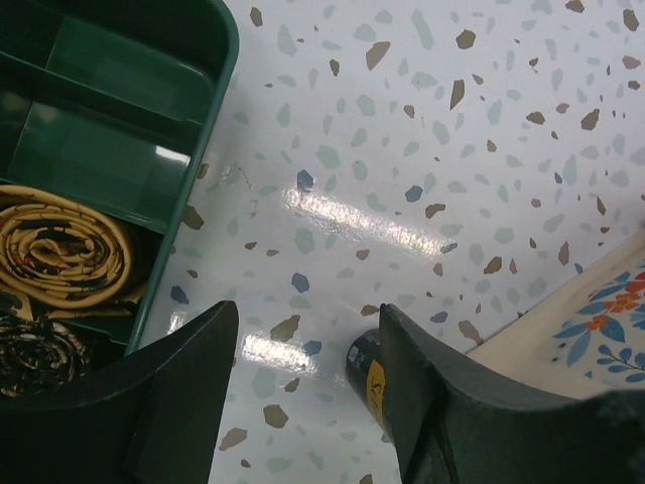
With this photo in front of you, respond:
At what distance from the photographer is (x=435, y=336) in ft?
1.07

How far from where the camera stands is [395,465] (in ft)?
1.05

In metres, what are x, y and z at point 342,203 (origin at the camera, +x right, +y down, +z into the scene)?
(0.010, -0.032, 0.302)

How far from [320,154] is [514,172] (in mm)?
171

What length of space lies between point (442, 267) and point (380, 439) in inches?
5.85

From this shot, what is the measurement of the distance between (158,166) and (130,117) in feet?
0.12

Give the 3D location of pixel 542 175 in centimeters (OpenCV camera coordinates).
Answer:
(18.8, -6.1, 34.4)

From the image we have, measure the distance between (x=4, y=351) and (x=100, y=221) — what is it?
3.52 inches

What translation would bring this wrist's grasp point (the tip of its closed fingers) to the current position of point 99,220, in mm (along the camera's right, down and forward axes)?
(-111, -37, 54)

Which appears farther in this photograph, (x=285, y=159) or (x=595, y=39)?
(x=595, y=39)

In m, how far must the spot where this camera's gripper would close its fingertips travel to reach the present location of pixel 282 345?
0.16

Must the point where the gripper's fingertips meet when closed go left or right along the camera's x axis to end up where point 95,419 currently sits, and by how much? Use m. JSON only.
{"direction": "left", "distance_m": 0.026}

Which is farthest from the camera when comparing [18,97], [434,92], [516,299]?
[516,299]

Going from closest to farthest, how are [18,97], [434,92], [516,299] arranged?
[18,97] → [434,92] → [516,299]

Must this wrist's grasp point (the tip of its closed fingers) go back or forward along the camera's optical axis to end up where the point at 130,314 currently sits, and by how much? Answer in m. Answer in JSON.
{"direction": "forward", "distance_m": 0.091}

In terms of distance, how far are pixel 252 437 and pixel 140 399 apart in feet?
0.83

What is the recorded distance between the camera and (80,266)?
8.46 inches

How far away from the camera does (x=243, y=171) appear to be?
0.28 m

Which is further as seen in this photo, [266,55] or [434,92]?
[434,92]

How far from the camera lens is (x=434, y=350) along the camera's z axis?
0.319ft

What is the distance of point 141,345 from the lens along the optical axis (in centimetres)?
27.3

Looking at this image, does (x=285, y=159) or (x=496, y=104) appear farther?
(x=496, y=104)

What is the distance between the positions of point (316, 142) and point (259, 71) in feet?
0.21

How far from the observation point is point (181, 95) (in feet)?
0.88

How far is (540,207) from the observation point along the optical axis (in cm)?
34.5

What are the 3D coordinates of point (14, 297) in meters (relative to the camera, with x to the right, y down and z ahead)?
(-0.155, 0.026, 0.191)

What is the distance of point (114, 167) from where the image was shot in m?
0.26
